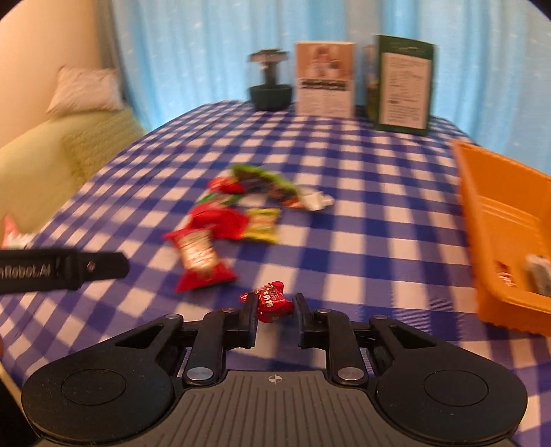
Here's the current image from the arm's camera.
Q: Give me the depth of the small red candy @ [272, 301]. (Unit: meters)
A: 0.136 m
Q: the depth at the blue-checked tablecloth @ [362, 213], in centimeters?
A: 26.5 cm
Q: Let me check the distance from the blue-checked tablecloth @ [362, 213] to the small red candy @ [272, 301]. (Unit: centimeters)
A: 17.1 cm
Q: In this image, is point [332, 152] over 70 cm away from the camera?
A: no
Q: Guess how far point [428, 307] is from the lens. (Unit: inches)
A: 6.7 in
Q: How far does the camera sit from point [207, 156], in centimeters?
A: 40.1 cm
